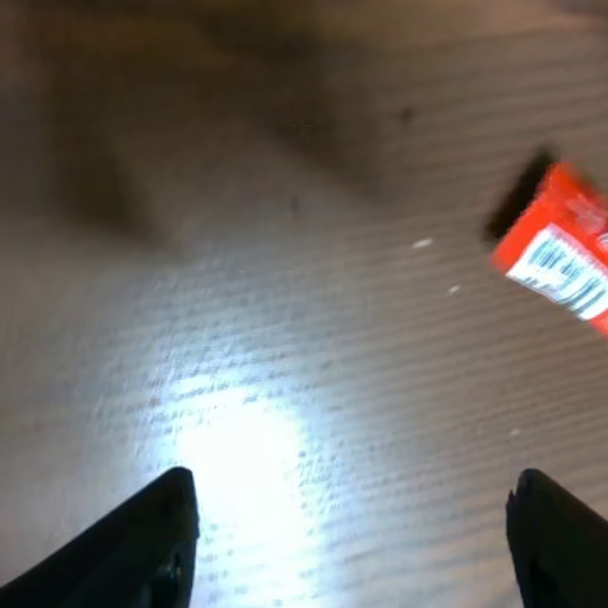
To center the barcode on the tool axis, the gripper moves 6cm to the right and 1cm up.
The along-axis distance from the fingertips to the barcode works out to 8cm.
